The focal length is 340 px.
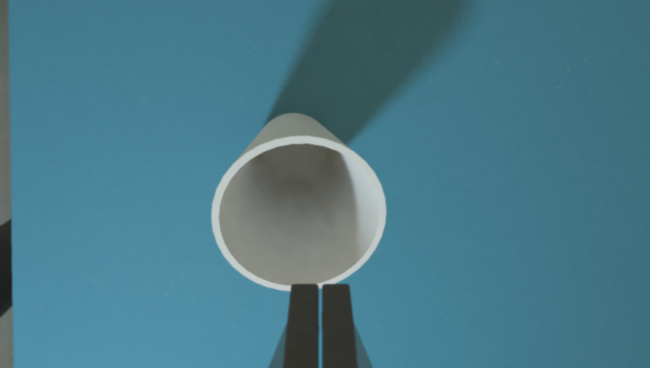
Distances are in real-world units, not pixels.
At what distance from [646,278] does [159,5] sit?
48.1 cm

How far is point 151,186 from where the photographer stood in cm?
24.9

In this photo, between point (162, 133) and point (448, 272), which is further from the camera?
point (448, 272)

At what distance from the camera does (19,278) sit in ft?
0.869

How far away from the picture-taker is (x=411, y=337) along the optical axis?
1.098ft

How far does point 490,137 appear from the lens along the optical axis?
26.4 centimetres

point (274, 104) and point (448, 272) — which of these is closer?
point (274, 104)

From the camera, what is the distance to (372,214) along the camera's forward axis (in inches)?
6.41

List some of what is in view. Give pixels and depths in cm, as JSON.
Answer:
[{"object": "cup", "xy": [298, 207], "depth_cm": 22.4}]

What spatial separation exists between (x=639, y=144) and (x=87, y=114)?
16.40 inches

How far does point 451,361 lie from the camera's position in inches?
13.94

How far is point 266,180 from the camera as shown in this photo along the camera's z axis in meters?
0.236

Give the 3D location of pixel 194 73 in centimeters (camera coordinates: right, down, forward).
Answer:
(-8.5, -7.2, 22.4)

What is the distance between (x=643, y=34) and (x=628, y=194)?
13.2cm

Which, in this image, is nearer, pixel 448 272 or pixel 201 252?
pixel 201 252

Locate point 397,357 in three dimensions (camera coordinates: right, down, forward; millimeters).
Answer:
(72, 173, 343)

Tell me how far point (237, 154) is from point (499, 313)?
29.0 cm

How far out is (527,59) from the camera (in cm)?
24.5
